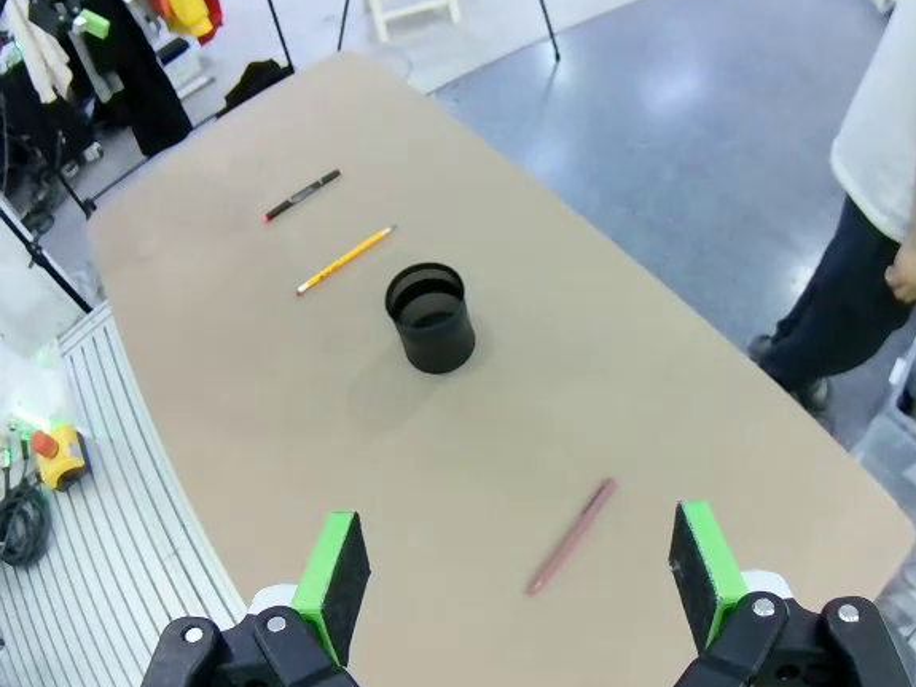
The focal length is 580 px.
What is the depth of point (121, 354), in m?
0.844
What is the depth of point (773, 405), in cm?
59.7
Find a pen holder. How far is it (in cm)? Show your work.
Position in the image: (426, 306)
Endpoints: (411, 266), (455, 367)
Size in pixels = sqrt((455 - 411)^2 + (367 - 266)^2) = 110 px
Physical size: about 11.8 cm
Distance from the camera = focal length * physical size / size in pixels = 580 * 11.8 / 110 = 62.2 cm
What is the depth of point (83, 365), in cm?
83.9
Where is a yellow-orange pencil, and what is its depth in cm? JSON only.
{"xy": [341, 262], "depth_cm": 72.2}
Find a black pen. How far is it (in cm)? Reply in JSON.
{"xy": [309, 190], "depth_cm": 78.6}
